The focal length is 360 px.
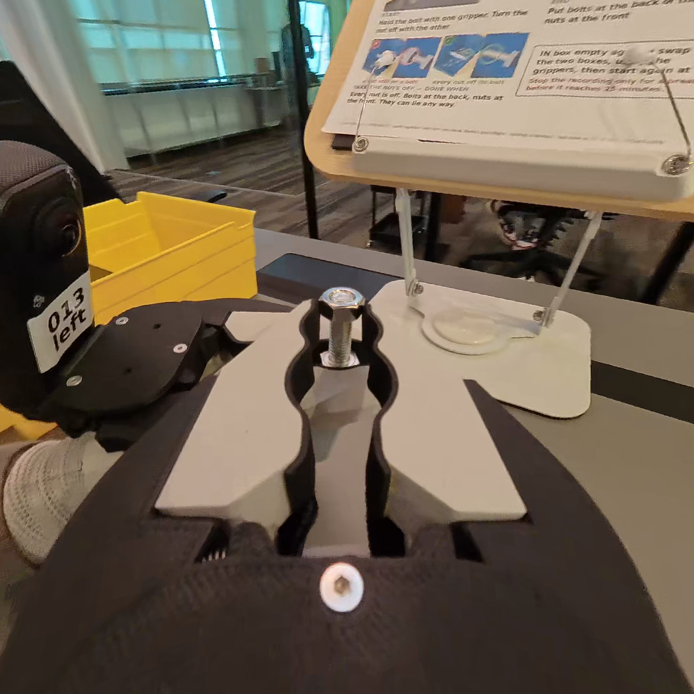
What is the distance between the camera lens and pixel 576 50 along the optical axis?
237 millimetres

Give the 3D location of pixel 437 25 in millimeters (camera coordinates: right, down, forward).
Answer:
(71, -255, 280)

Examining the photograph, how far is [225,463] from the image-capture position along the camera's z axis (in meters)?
0.07

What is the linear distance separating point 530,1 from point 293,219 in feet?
8.89

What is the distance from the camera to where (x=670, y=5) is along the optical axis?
0.22 metres

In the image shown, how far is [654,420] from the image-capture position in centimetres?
27.9

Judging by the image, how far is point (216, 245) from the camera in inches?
14.21

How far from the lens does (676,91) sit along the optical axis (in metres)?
0.21

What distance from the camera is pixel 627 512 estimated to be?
0.23 meters

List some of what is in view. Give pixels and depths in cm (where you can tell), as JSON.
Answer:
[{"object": "white document stand", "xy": [512, 355], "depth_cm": 33.7}, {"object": "yellow bin", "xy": [174, 249], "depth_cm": 32.0}, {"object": "instruction sheet", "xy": [558, 57], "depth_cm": 24.0}, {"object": "thread", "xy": [341, 341]}]

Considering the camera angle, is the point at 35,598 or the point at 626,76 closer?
the point at 35,598

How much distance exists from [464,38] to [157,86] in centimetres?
602.2

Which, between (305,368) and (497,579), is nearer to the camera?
(497,579)

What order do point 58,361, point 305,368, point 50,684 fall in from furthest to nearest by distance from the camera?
1. point 58,361
2. point 305,368
3. point 50,684

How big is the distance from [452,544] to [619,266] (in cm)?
252.0

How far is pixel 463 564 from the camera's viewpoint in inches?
2.09

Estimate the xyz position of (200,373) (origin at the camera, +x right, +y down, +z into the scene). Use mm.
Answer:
(-72, 13, 172)

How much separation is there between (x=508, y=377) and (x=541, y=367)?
35mm
